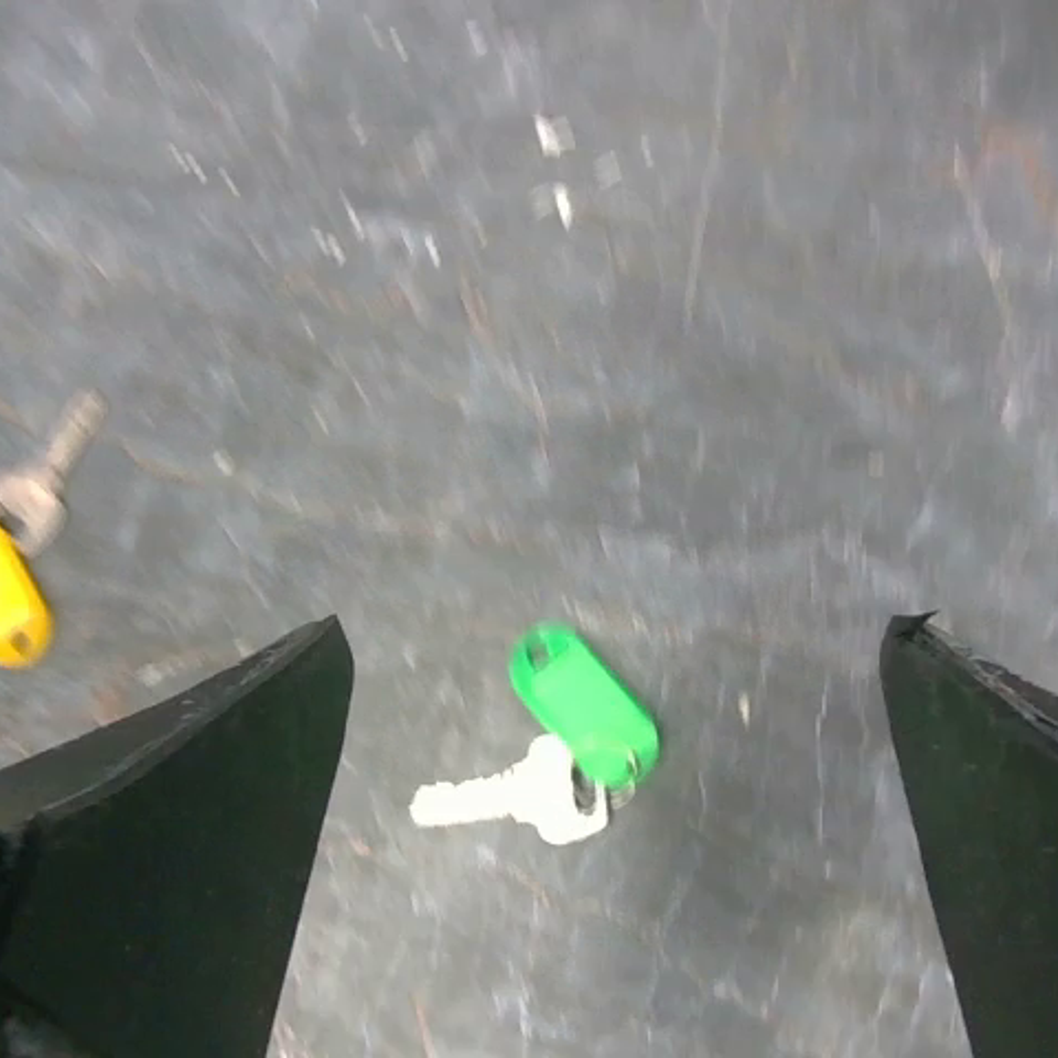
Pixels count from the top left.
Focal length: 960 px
Prompt: How far should the jaws open to grab the green key located at (x=567, y=684)?
A) 46 mm
B) 10 mm
C) 5 mm
D) 22 mm
Response: D) 22 mm

Prompt: Depth estimate for the green key located at (x=567, y=684), please.
A) 385 mm
B) 592 mm
C) 250 mm
Response: C) 250 mm

Prompt: Okay, and how long is the green key located at (x=567, y=684)?
A) 75 mm
B) 49 mm
C) 31 mm
Response: B) 49 mm

